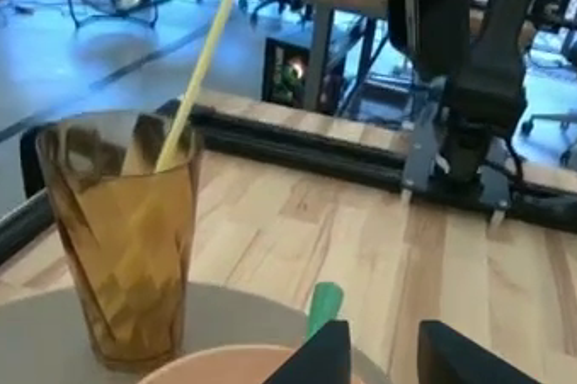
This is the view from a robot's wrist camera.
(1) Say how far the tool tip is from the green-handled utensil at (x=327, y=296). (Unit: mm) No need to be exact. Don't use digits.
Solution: Two hundred three millimetres.
